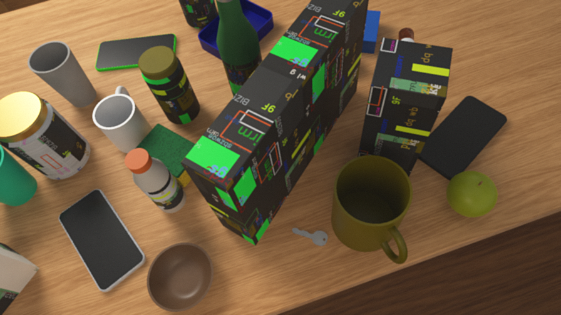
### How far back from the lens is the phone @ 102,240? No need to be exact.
approx. 57cm

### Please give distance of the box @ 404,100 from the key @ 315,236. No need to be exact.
approx. 24cm

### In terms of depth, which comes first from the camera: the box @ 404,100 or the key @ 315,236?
the box

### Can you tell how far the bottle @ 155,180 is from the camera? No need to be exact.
approx. 51cm

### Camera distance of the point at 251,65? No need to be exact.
approx. 58cm

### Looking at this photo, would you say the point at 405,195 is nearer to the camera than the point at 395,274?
yep

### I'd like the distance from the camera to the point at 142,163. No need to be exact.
approx. 48cm

